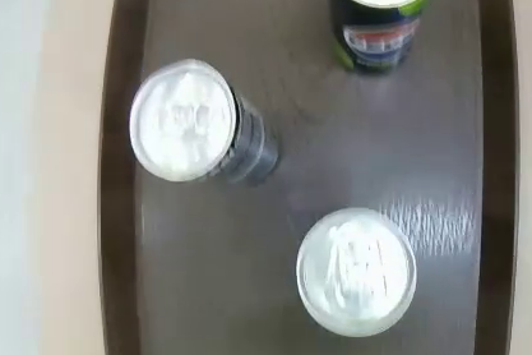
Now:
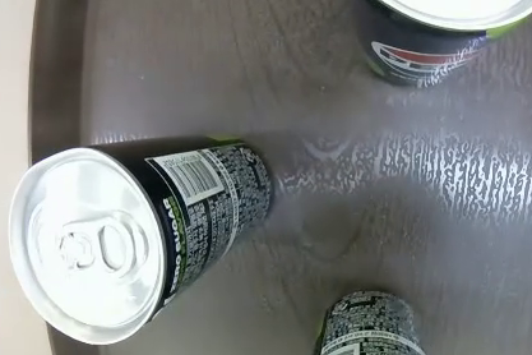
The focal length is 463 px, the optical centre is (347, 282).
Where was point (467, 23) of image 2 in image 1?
[390, 4]
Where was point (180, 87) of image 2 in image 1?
hidden
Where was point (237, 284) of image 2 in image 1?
[253, 219]
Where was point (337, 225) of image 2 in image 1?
[325, 171]
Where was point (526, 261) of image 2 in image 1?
[462, 191]
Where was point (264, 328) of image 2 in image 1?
[272, 253]
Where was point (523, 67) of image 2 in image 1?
[447, 60]
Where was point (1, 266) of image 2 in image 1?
[54, 223]
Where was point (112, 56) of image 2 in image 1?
[164, 61]
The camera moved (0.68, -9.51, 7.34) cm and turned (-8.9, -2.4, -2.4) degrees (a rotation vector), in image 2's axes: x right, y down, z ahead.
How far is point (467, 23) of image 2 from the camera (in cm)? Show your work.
Match in image 1: (390, 4)
Lens distortion: too large to triangulate
Depth ≈ 8.5 cm
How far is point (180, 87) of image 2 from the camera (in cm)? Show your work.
Match in image 1: hidden, so can't triangulate
Depth ≈ 20.2 cm
